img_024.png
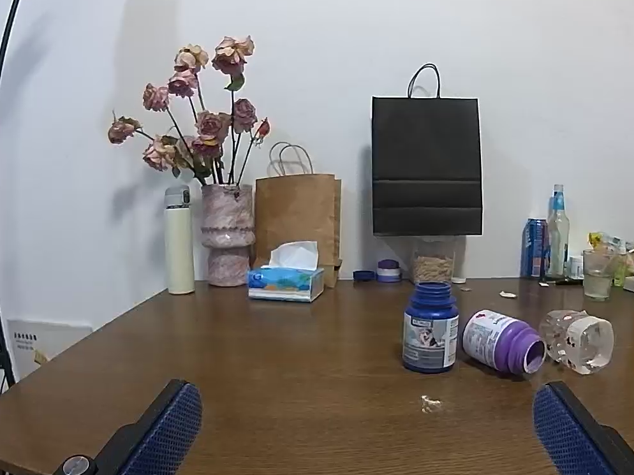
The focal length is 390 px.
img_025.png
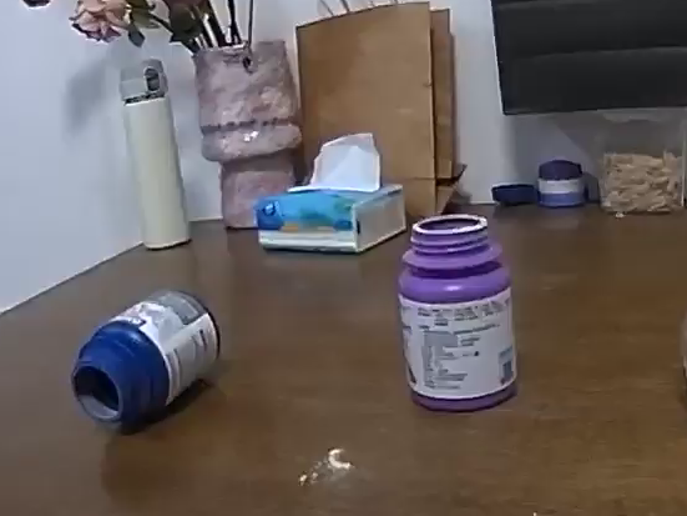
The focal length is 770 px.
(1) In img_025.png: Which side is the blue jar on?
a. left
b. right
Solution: a
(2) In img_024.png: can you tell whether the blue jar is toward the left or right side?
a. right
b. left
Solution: a
